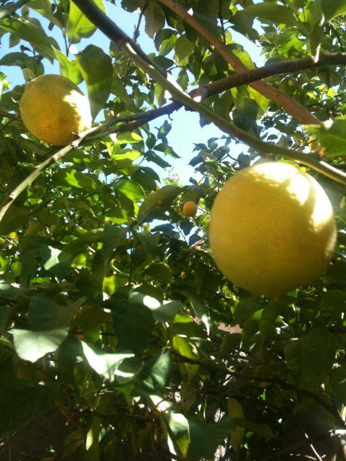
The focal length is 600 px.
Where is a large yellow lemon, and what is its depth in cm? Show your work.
Location: (271, 229)
Endpoints: (270, 296), (272, 162)
Size in pixels = sqrt((272 - 270)^2 + (296 - 162)^2) = 134 px
Real size ≈ 8.3 cm
Depth = focal length * real size / size in pixels = 600 * 8.3 / 134 = 37.2 cm
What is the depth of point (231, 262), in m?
0.37
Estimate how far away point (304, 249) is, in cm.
36.3
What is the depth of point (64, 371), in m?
0.42
